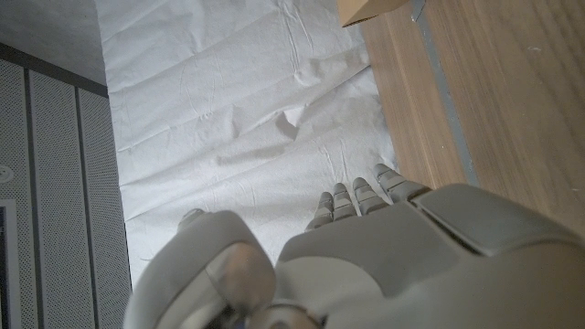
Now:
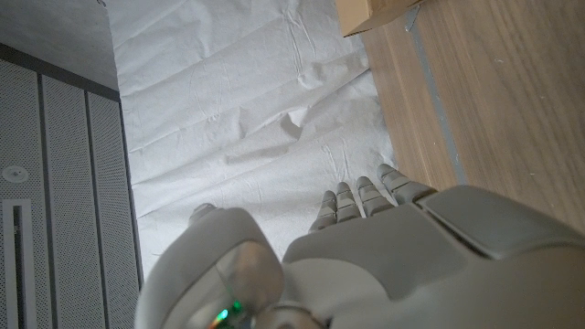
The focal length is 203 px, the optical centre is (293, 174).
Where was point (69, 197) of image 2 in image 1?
[58, 198]
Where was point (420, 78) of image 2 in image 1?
[428, 73]
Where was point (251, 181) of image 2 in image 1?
[245, 183]
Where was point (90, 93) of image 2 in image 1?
[80, 89]
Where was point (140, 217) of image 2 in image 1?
[128, 219]
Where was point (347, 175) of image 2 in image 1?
[346, 178]
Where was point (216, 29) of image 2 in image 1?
[208, 23]
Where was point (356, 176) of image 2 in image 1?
[354, 178]
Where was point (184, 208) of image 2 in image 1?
[174, 211]
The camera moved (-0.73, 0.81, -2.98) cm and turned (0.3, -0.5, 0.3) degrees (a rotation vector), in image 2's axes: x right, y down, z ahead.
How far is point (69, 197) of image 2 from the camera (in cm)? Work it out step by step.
In image 1: (58, 198)
Lens distortion: small
With the camera's turn undone = (58, 198) rotated by (-0.3, 0.5, -0.3) degrees = (62, 200)
Shift in x = 62 − 69 = -7 px, too small to triangulate
Depth by eye ≈ 107.7 cm
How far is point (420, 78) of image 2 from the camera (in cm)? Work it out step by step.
In image 1: (428, 73)
Lens distortion: small, but non-square pixels can throw off triangulation
Depth by eye ≈ 28.3 cm
